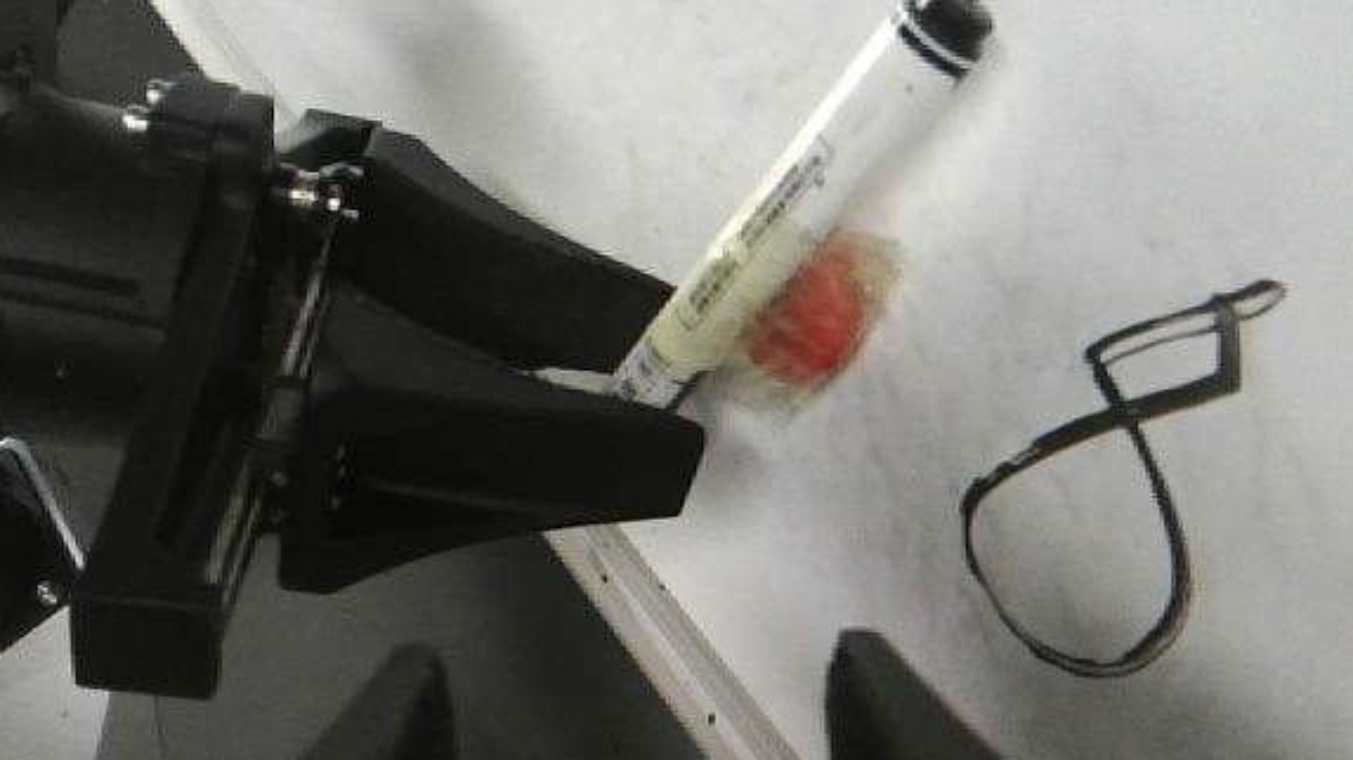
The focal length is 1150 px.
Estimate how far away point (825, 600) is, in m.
0.24
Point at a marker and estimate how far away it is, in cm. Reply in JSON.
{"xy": [896, 88], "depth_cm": 20.1}
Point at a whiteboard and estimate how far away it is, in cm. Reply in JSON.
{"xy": [608, 41], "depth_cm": 26.6}
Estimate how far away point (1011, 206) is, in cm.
19.6
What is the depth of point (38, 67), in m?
0.20
